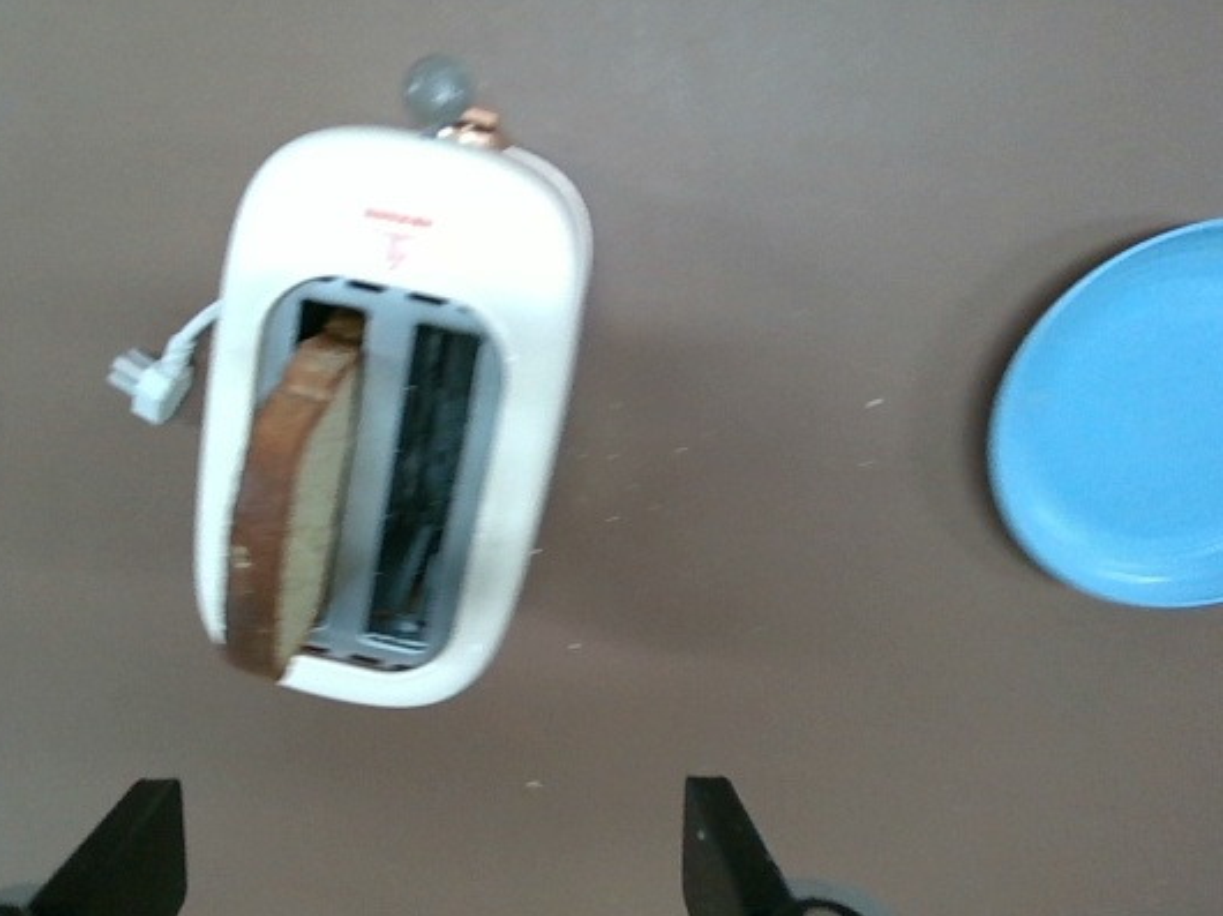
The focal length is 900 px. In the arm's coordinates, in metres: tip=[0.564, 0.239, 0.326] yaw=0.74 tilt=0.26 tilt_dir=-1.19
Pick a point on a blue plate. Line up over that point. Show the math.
Blue plate: at (1108, 414)
Spot straight below the gripper: (508, 480)
Gap right in the picture ≈ 0.295 m
Gap up in the picture ≈ -0.016 m (measured parallel to the ground, though from here the point appears above the landing spot)
Picture right, in the arm's axes = (cos(yaw), sin(yaw)) = (cos(0.74), sin(0.74)) = (0.738, 0.674)
Picture up, in the arm's axes = (-sin(yaw), cos(yaw)) = (-0.674, 0.738)
Move = gap right · picture right + gap up · picture up = 0.295 · (0.738, 0.674) + (-0.016) · (-0.674, 0.738) = (0.228, 0.187) m
Target = tip + move = (0.564, 0.239) + (0.228, 0.187) = (0.792, 0.426) m
Distance to move = √(0.228² + 0.187²) = 0.295 m
Lined up to begin with (within 0.02 m)? 0.295 ≥ 0.02, so no
